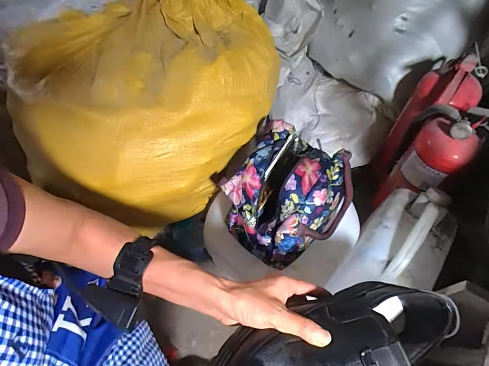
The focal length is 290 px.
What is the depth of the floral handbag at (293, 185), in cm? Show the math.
Endpoints: (343, 149), (258, 259)
Actual size ≈ 25.0 cm
Size in the image = sqrt((343 - 258)^2 + (259 - 149)^2) = 139 px
Distance from the camera = focal length * actual size / size in the image = 290 * 25.0 / 139 = 52.2 cm
